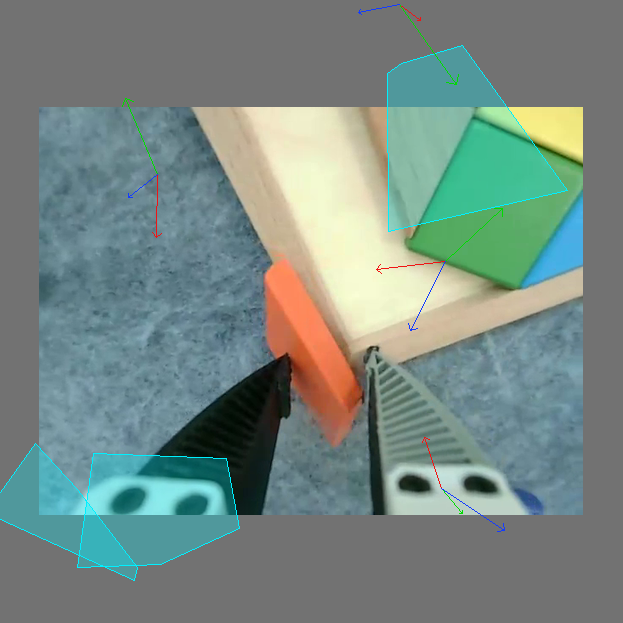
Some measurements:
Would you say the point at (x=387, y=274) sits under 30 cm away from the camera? Yes.
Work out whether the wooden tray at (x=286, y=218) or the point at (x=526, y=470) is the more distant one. point at (x=526, y=470)
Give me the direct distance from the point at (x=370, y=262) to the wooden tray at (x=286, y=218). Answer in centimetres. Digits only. 2.8
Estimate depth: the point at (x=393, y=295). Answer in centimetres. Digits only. 11.8
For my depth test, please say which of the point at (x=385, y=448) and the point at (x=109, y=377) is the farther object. point at (x=109, y=377)
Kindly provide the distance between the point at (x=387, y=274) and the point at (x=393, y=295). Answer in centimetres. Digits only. 0.7
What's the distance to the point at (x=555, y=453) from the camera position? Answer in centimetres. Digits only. 14.4
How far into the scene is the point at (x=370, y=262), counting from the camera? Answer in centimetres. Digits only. 11.4
